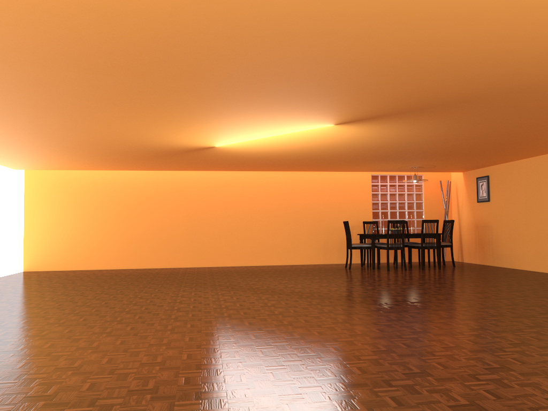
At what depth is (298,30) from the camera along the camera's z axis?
8.02 ft

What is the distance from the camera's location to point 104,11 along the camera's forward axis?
7.22 ft

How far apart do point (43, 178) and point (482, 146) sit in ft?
23.3

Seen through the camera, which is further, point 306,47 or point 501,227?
point 501,227

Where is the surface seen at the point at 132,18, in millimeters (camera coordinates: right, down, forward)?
(-678, -897, 2283)

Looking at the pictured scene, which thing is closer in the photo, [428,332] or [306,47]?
[306,47]

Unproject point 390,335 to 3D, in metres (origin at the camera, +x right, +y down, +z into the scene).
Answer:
(0.75, 0.84, 3.06)

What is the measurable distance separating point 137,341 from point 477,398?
199 centimetres

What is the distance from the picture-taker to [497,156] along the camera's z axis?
23.0 feet

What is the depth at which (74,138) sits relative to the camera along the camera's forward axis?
523 centimetres

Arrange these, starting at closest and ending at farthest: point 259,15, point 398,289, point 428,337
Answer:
point 259,15 → point 428,337 → point 398,289

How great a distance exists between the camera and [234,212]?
8805 mm

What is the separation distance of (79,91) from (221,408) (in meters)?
2.59

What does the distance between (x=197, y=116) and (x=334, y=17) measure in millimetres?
2212

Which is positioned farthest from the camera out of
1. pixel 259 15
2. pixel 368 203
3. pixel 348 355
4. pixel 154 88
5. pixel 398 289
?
pixel 368 203

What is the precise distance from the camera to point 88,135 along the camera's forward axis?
509cm

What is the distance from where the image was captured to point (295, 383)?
6.99 feet

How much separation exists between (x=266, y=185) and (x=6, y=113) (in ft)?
17.5

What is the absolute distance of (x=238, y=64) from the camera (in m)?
2.94

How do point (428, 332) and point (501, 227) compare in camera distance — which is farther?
point (501, 227)

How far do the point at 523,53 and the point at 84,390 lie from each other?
2.96 metres

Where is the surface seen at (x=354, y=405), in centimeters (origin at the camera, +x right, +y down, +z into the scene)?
(31, 79, 186)

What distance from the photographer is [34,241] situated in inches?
325
